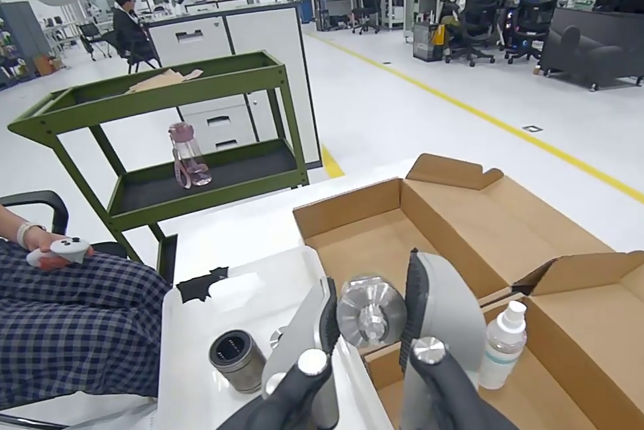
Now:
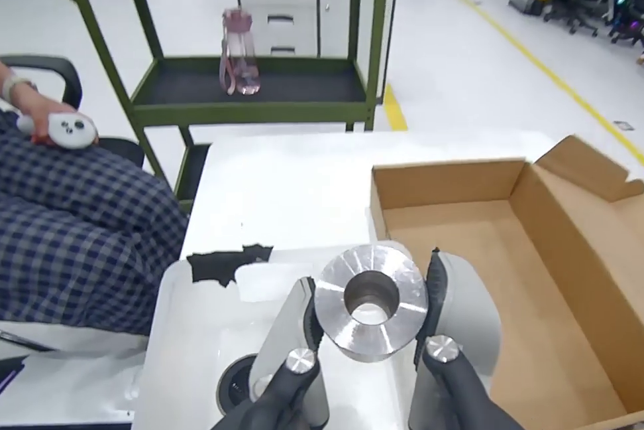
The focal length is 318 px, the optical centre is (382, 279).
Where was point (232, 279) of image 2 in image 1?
[207, 295]
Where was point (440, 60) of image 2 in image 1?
[365, 118]
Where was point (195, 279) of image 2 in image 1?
[184, 300]
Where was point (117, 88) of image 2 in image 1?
[95, 205]
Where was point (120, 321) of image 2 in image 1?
[131, 381]
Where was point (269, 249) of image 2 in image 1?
[226, 269]
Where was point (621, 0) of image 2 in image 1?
[508, 25]
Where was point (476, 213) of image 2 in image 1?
[378, 222]
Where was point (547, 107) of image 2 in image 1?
[464, 131]
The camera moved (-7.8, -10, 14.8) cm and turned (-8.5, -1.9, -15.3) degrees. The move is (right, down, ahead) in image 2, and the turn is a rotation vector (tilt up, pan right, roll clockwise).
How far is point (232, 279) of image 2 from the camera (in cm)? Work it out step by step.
In image 1: (207, 295)
Lens distortion: small
Corrected for the turn = (207, 295) rotated by (8.5, 1.9, 15.3) degrees = (226, 203)
Parallax in y = 203 − 279 = -76 px
Pixels from centre = 203 − 279 = -76 px
Depth = (focal length × move down − pixels from centre × move ahead) ÷ parallax = (318 × (-10) − (-76) × 14.8) ÷ (-76) = (-3180 − (-1124.8)) ÷ (-76) = -2055.2 ÷ (-76) = 27.0 cm
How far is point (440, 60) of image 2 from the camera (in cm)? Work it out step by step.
In image 1: (365, 118)
Lens distortion: too large to triangulate
Estimated depth ≈ 226.2 cm
